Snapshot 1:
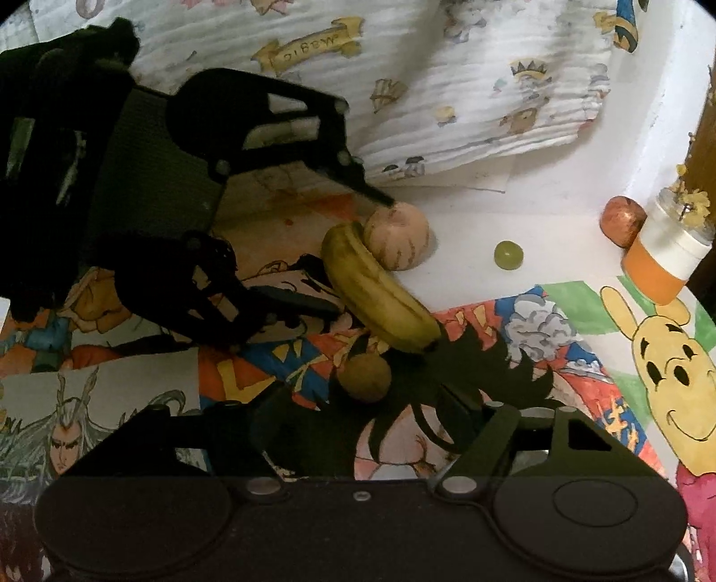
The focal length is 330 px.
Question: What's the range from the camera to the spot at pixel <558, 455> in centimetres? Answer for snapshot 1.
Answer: 6.1

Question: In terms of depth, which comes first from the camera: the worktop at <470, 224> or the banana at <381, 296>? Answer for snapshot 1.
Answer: banana

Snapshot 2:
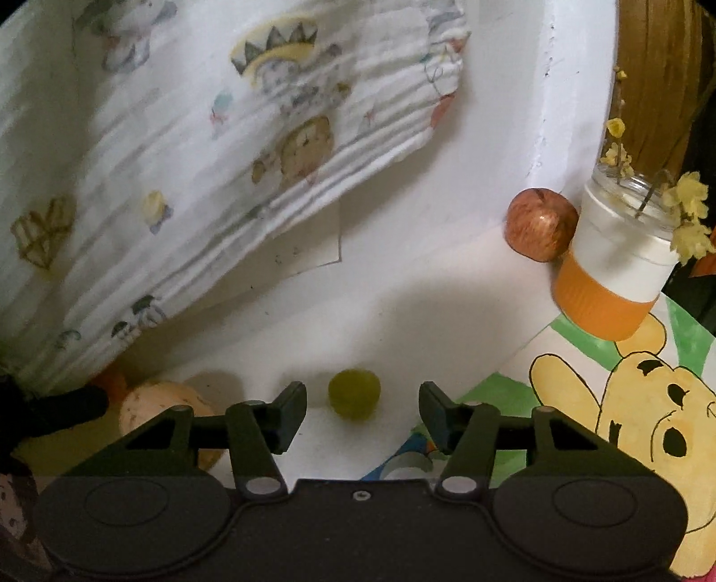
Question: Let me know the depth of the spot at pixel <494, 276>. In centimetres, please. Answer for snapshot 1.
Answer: 26.4

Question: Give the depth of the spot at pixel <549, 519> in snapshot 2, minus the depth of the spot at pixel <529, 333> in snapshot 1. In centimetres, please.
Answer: -18.1

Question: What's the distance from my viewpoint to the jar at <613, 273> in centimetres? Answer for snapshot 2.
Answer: 16.2

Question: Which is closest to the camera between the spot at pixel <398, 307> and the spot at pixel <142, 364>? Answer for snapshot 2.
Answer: spot at pixel <142, 364>

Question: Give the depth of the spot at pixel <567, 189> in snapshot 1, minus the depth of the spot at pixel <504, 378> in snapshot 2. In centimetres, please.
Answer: 14.2

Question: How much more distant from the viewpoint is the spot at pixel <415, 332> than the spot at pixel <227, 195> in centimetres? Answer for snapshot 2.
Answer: 8.2

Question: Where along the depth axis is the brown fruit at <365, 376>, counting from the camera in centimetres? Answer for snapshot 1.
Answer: 17.2

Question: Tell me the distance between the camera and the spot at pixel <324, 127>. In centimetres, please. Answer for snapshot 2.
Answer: 13.2

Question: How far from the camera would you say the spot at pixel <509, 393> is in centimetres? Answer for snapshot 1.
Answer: 19.0

